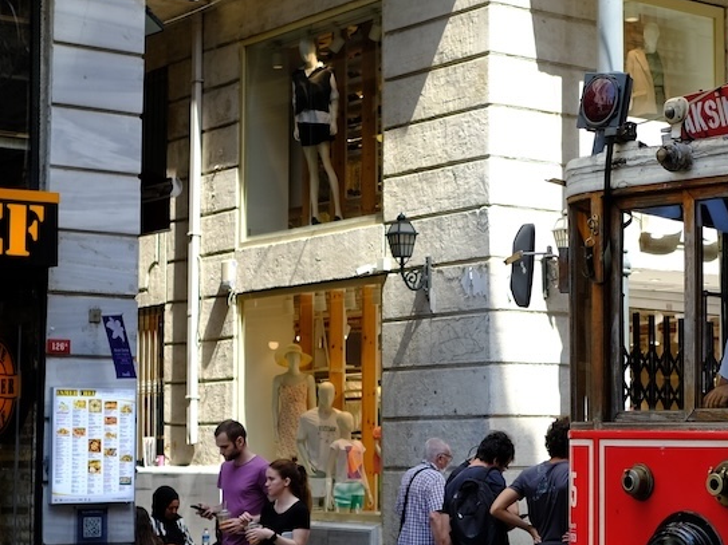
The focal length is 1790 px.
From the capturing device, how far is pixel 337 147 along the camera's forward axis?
18594 millimetres

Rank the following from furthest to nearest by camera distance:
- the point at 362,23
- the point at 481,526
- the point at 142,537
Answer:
the point at 362,23 → the point at 142,537 → the point at 481,526

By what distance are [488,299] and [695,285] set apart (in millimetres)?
8524

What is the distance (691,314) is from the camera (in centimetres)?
741

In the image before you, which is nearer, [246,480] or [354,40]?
[246,480]

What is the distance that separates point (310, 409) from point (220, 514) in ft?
20.0

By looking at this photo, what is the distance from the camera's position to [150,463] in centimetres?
2021

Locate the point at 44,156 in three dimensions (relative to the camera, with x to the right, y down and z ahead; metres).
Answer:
(-2.39, -0.88, 13.79)

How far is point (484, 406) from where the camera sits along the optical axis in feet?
51.8

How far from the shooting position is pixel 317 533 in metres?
18.1

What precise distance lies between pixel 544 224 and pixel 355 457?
10.7ft

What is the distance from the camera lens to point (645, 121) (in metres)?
17.3

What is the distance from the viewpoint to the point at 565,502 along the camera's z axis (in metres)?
11.6

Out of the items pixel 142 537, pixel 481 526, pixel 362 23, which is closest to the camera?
pixel 481 526

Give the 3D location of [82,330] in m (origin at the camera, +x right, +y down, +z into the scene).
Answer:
(-2.11, 0.43, 13.74)

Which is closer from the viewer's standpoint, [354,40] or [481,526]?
[481,526]

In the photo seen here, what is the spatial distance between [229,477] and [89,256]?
2353 mm

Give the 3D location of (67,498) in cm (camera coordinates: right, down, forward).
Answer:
(-217, 167, 1347)

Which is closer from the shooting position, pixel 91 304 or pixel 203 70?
pixel 91 304

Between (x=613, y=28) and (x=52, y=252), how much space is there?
578cm

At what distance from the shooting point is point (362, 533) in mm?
17388

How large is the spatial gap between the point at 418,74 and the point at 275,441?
4.31m

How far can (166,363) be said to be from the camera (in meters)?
20.5
